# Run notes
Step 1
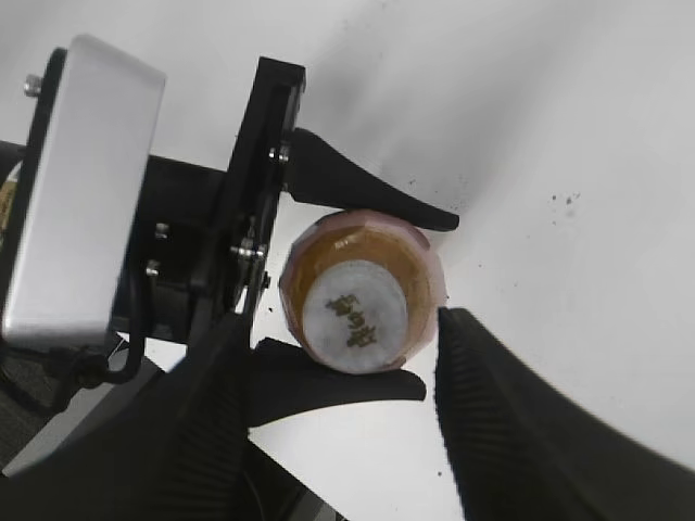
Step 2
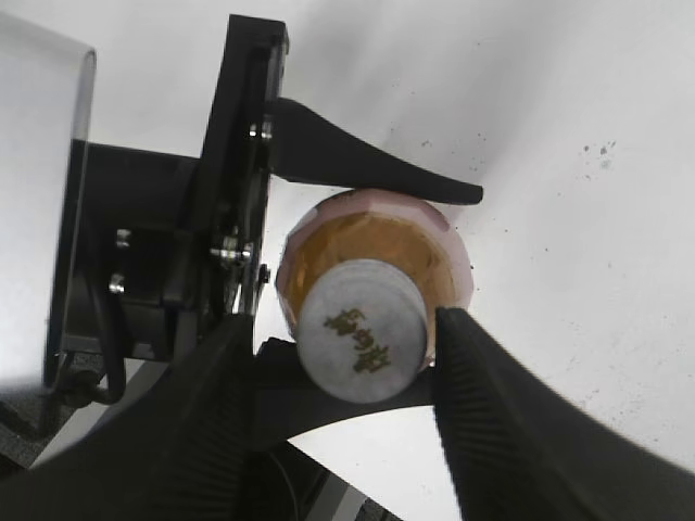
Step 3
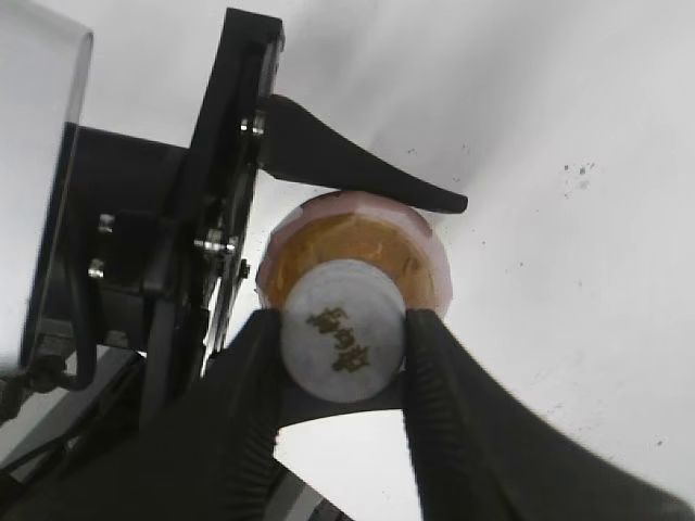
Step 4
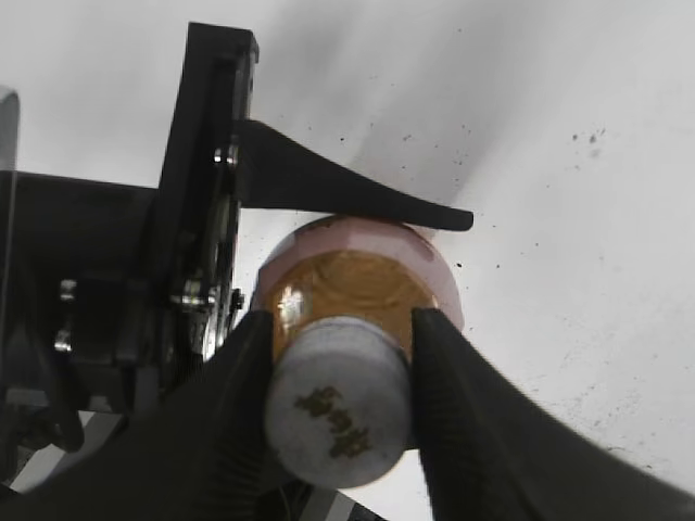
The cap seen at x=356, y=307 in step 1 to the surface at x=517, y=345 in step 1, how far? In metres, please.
0.246
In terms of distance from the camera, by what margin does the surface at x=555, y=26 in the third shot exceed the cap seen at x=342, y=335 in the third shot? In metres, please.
0.201
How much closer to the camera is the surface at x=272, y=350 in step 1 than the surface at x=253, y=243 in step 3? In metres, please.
0.126
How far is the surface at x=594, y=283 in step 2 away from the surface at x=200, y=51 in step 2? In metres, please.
0.273
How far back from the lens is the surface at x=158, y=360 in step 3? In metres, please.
0.157
